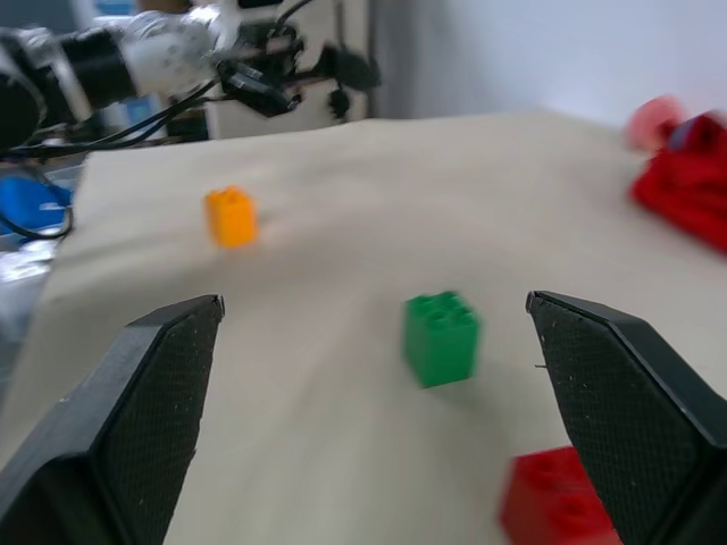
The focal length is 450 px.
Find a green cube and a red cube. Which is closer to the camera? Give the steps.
Green cube: pixel (442, 337), depth ≈ 22.4 cm
Red cube: pixel (562, 506), depth ≈ 14.3 cm
Depths: 14.3 < 22.4
Answer: red cube
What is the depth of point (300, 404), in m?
0.229
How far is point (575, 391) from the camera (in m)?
0.083
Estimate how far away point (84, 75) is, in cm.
32.8
